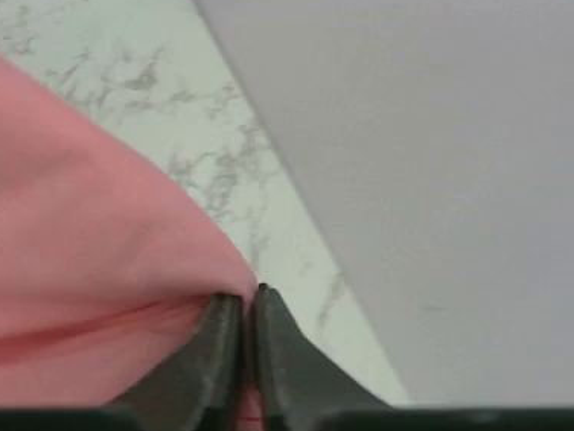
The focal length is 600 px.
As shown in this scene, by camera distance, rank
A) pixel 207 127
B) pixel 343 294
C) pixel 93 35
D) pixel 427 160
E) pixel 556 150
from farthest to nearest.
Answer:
pixel 343 294 > pixel 207 127 > pixel 427 160 > pixel 93 35 > pixel 556 150

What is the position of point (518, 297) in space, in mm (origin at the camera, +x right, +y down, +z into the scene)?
(181, 65, 474)

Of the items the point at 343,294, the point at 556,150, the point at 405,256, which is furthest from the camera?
the point at 343,294

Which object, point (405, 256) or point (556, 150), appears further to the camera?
point (405, 256)

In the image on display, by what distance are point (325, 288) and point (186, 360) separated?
46.3cm

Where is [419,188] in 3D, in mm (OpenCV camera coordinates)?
(103, -21, 471)

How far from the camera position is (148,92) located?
17.80 inches

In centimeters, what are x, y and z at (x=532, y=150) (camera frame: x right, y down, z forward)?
(16.2, -4.3, 40.2)

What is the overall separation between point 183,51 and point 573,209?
313 millimetres

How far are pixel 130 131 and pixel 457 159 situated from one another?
0.788 feet

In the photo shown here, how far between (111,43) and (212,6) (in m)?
0.097

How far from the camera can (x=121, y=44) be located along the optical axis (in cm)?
44.1

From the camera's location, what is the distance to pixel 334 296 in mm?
564

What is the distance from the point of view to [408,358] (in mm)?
588

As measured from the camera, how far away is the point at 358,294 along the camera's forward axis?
580 millimetres

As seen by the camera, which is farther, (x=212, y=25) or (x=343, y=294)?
(x=343, y=294)

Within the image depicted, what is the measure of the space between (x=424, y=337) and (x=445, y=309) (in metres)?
0.048

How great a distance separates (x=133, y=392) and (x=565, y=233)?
1.309ft

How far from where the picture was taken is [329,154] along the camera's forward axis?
1.654 ft

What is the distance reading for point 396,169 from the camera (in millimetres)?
474

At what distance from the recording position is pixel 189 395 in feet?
0.276

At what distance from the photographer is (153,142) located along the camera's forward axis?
1.470ft

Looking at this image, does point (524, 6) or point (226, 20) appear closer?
point (524, 6)
